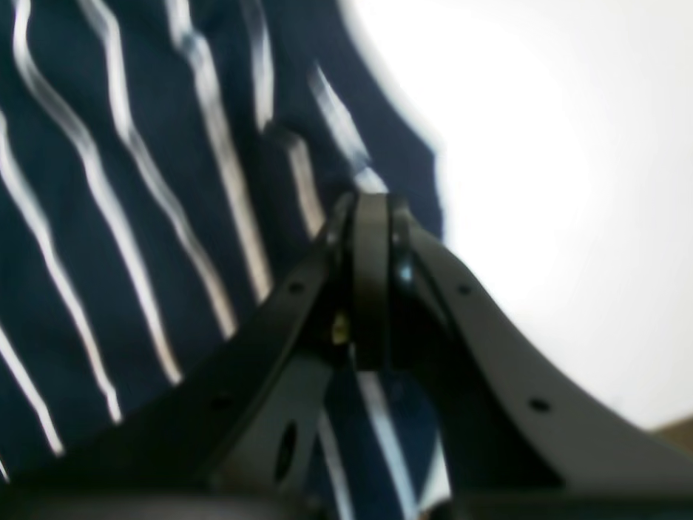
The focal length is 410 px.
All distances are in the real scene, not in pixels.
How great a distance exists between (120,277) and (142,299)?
0.43 inches

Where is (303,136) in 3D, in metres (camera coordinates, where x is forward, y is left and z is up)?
(0.143, 0.015, 0.043)

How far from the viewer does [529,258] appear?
0.498 ft

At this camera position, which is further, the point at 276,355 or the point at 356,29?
the point at 356,29

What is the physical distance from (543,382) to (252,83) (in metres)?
0.129

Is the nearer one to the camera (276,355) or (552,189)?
(276,355)

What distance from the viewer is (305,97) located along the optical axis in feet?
0.467

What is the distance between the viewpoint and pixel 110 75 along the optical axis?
0.456 feet

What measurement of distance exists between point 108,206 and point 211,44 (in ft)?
0.216

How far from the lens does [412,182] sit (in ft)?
0.481

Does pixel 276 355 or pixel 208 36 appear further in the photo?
pixel 208 36

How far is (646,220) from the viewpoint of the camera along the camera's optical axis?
0.147 meters

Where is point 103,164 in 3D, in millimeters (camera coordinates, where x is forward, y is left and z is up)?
(144, 82, 32)

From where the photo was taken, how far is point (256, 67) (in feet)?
0.461

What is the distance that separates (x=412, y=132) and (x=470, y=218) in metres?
0.038

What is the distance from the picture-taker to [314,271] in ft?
0.288

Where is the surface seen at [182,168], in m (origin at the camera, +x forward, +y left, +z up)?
(0.143, 0.056, 0.031)

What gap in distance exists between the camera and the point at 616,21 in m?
0.129

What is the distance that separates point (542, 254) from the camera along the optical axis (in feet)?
0.496

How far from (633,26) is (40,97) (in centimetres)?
20.0

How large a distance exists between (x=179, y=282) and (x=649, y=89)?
0.181 m
